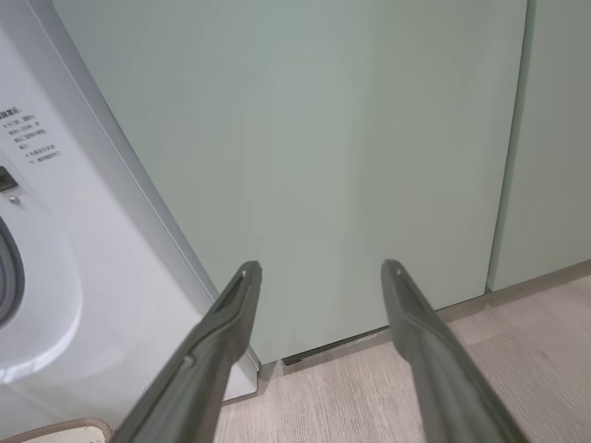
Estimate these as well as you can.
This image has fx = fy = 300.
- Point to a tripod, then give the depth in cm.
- I can't see the tripod here.
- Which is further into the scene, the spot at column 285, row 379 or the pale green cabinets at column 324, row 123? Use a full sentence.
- In terms of distance to the camera, between the spot at column 285, row 379 and the pale green cabinets at column 324, row 123 the larger belongs to the spot at column 285, row 379.
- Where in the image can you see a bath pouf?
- I don't see the bath pouf anywhere in the frame.
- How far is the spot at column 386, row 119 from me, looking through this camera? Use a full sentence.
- From where the picture was taken, the spot at column 386, row 119 is about 33.9cm away.
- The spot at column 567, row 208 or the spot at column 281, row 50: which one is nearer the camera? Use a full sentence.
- Comparing the spot at column 567, row 208 with the spot at column 281, row 50, the nearer to the camera is the spot at column 281, row 50.
